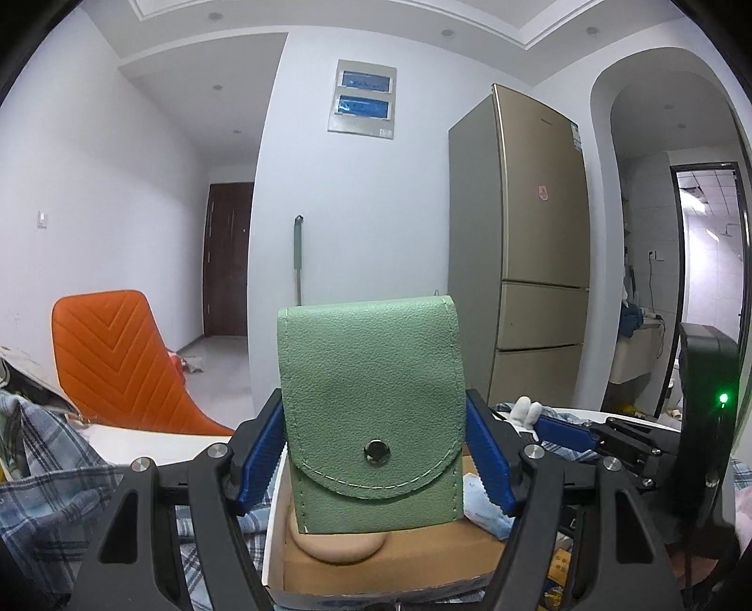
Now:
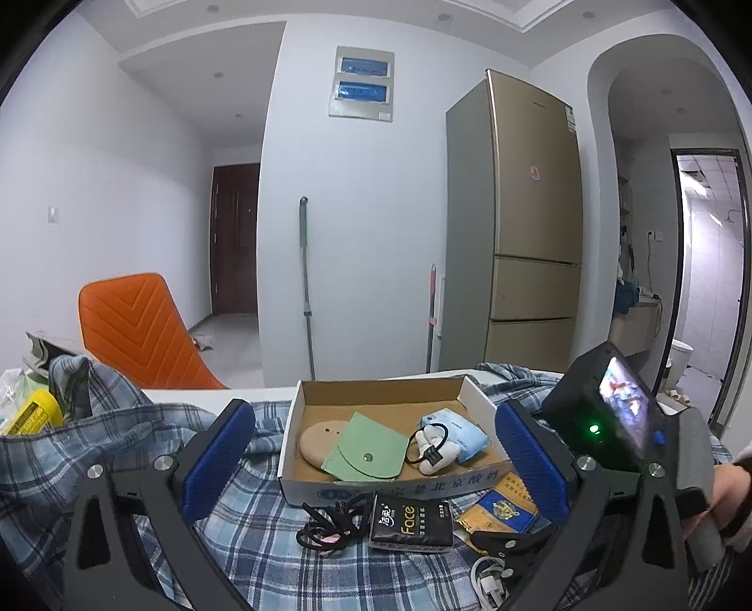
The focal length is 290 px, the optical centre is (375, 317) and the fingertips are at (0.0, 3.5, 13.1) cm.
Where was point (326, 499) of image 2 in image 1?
[331, 608]
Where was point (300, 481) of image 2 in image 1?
[294, 593]
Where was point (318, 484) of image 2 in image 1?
[320, 596]
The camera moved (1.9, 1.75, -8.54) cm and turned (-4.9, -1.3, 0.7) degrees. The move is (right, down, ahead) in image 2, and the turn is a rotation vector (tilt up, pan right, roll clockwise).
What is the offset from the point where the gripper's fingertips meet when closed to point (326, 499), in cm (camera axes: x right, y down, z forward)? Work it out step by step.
In image 1: (331, 608)
Lens distortion: too large to triangulate
Estimated depth: about 21.3 cm
Right of the camera: about -4.3 cm
Down from the camera: about 15.9 cm
From the fingertips = (right, down, depth) - fingertips = (-4.3, 15.9, 21.3) - (0.0, 3.5, 13.1) = (-4.3, 12.4, 8.2) cm
Would the fingertips close on that exact spot? no
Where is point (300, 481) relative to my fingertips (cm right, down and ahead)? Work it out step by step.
In image 1: (294, 593)
Lens distortion: too large to triangulate
Estimated depth: about 20.4 cm
Right of the camera: about -6.2 cm
Down from the camera: about 13.5 cm
From the fingertips = (right, down, depth) - fingertips = (-6.2, 13.5, 20.4) - (0.0, 3.5, 13.1) = (-6.2, 10.0, 7.3) cm
Would the fingertips close on that exact spot? no
